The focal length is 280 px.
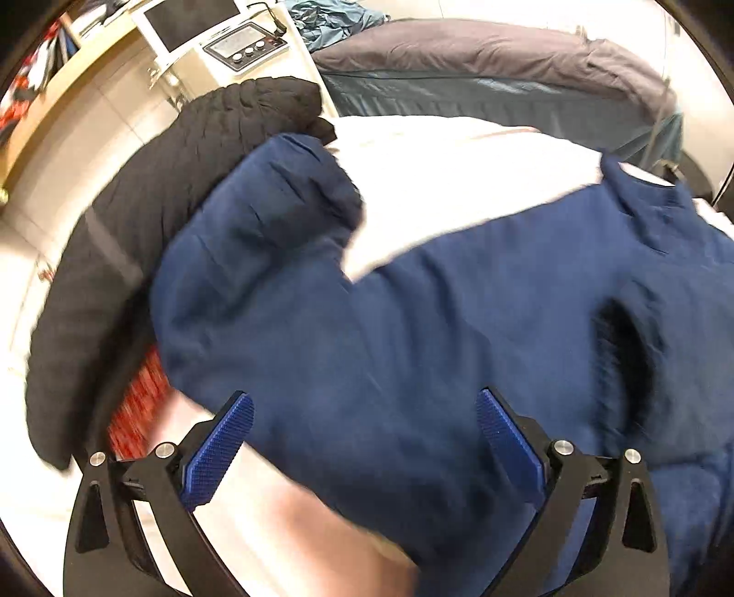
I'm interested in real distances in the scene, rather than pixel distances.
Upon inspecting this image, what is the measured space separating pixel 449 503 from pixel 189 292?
0.24 meters

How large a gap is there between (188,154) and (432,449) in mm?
325

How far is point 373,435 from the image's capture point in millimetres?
165

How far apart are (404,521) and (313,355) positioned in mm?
130

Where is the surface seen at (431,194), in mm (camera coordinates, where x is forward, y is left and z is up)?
(264, -66, 114)

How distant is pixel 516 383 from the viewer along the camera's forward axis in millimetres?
160

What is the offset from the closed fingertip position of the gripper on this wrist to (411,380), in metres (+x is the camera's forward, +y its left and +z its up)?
(0.048, -0.030, -0.012)

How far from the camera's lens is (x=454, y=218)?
241mm

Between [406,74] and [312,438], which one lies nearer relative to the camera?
[312,438]

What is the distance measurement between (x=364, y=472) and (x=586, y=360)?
16.7cm

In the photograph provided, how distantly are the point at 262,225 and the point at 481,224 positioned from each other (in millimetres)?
176

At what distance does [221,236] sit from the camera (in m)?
0.20

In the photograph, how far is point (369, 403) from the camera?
0.18 m

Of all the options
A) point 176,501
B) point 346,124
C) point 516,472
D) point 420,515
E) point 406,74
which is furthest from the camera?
point 406,74

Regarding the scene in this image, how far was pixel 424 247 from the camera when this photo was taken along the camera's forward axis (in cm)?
21.7

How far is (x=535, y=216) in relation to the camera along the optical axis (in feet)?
0.64

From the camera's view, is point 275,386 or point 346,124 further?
point 346,124

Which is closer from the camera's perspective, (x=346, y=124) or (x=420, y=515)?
(x=420, y=515)

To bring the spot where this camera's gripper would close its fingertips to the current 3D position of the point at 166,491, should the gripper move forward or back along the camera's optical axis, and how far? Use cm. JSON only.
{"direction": "back", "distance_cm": 8.5}

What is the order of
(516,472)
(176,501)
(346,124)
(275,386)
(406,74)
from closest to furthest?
1. (176,501)
2. (516,472)
3. (275,386)
4. (346,124)
5. (406,74)

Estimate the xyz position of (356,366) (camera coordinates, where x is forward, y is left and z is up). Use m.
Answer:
(0.189, 0.007, -0.039)

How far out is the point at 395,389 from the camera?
178 mm

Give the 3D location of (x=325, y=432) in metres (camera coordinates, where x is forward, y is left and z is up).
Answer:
(0.171, 0.026, -0.081)

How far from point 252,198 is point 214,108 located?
156 mm

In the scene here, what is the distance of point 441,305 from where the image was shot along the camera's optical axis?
19.5cm

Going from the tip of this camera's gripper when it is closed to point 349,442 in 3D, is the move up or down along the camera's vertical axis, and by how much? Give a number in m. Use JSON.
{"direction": "down", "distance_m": 0.050}

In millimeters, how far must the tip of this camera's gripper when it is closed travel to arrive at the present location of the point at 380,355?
60
